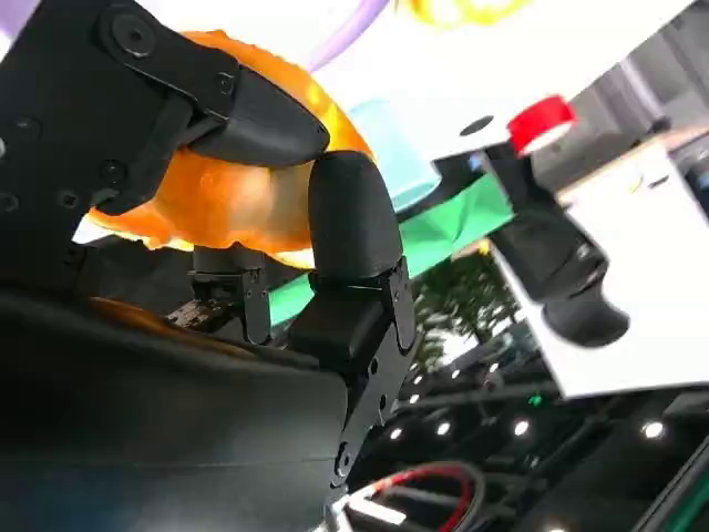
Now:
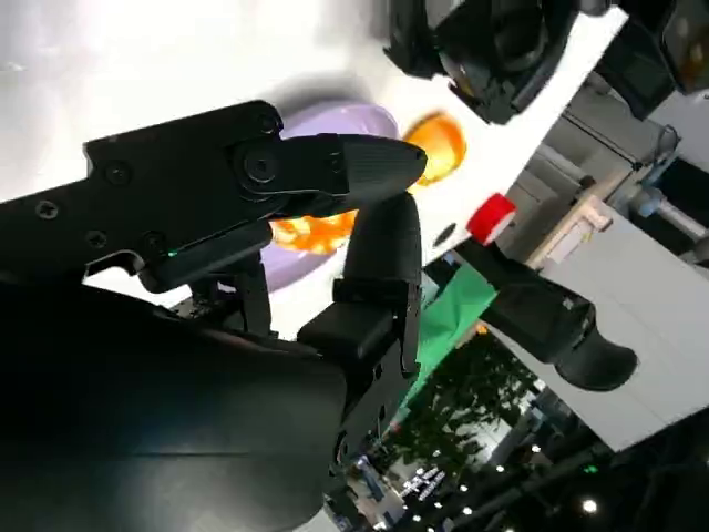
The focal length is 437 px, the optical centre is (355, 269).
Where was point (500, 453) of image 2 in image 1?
[460, 362]
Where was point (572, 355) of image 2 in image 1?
[565, 302]
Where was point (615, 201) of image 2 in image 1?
[680, 157]
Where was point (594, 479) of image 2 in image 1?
[535, 409]
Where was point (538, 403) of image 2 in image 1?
[512, 331]
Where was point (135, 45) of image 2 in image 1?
out of view
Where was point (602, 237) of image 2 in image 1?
[648, 194]
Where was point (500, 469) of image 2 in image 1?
[455, 375]
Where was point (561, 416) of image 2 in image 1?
[527, 348]
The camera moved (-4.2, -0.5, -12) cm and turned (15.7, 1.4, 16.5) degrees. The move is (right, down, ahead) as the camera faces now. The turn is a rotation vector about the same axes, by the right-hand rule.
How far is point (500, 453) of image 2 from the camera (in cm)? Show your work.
In image 1: (460, 362)
Lens distortion: small
Corrected for the turn = (460, 362) rotated by (-15.7, -1.4, -16.5) degrees = (500, 459)
Parallax in y = 459 - 453 = 6 px, too small to triangulate
Depth by eye: about 462.6 cm
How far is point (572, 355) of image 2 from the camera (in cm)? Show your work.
In image 1: (565, 302)
Lens distortion: small
Corrected for the turn = (565, 302) rotated by (-15.7, -1.4, -16.5) degrees = (578, 362)
Parallax in y = 362 - 355 = 7 px, too small to triangulate
Depth by eye: about 146.3 cm
